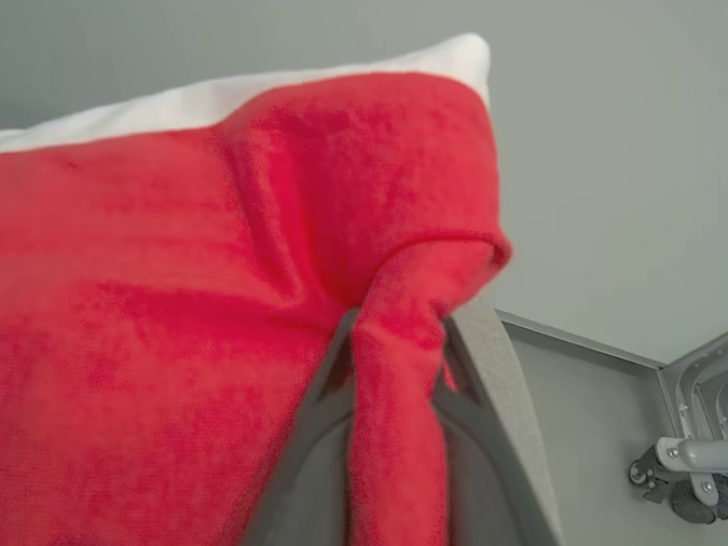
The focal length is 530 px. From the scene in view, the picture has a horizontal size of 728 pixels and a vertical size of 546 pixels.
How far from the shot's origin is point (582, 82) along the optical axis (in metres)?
0.479

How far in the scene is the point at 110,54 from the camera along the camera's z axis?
0.470m

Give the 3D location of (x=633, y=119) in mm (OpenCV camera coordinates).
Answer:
(264, -152, 504)

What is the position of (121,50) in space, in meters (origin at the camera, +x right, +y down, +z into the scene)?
(-0.206, -0.189, 0.466)

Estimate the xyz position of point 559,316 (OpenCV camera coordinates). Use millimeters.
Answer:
(289, 64, 761)

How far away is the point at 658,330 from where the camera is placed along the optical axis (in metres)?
0.779

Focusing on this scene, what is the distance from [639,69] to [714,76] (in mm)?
69

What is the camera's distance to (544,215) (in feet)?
2.000

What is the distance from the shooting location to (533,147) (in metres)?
0.540

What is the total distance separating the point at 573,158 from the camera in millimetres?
545

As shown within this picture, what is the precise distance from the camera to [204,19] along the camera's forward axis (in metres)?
0.444

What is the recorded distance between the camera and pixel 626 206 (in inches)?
23.14

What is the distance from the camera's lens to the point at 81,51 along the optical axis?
46.7 centimetres
